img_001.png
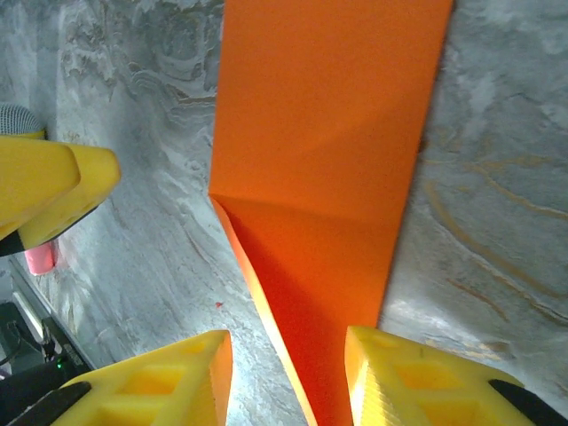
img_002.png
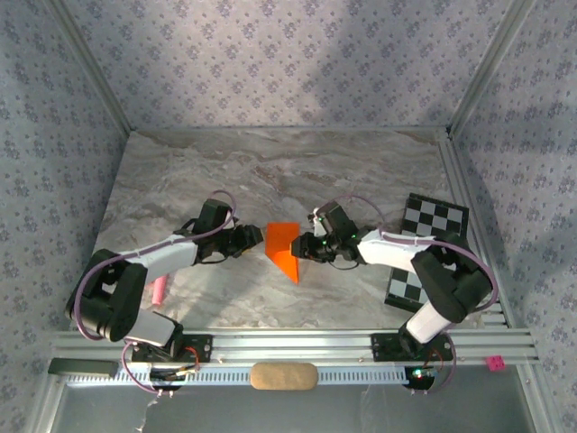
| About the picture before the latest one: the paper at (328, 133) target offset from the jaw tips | right by 1 inch, up by 2 inches, forward by 2 inches |
